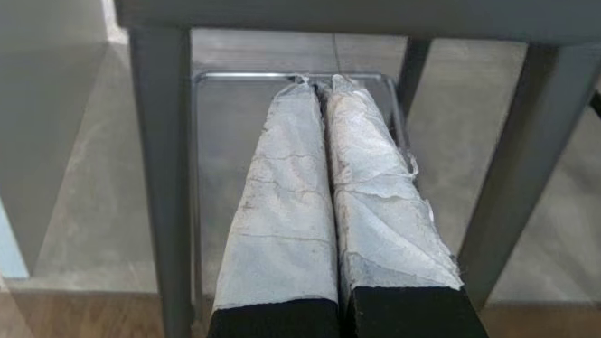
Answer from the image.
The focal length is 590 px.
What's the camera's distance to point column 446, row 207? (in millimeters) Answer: 1064
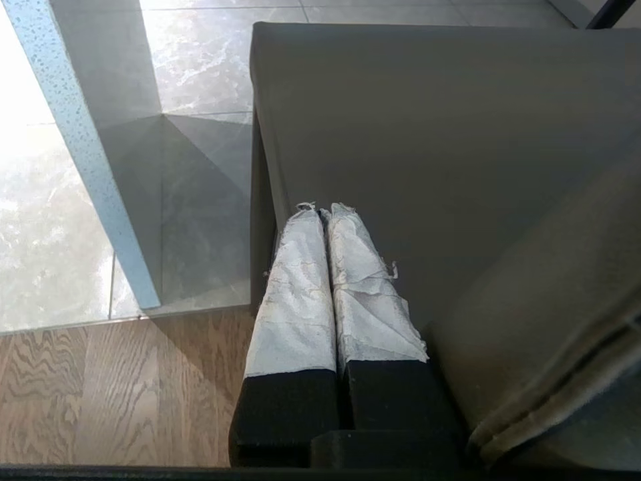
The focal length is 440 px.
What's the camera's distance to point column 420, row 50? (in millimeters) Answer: 428
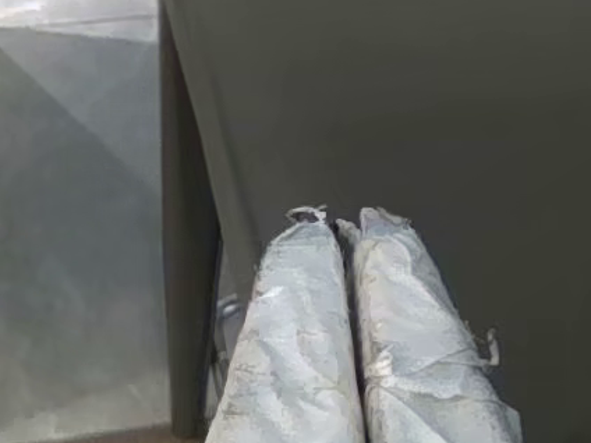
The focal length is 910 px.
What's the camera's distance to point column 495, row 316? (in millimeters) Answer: 277
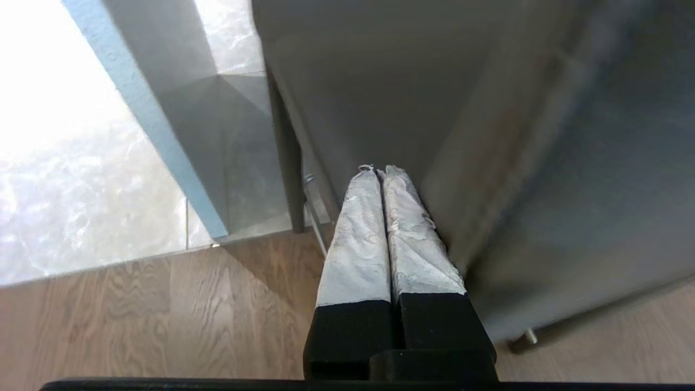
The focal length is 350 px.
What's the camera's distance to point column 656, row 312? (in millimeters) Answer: 836
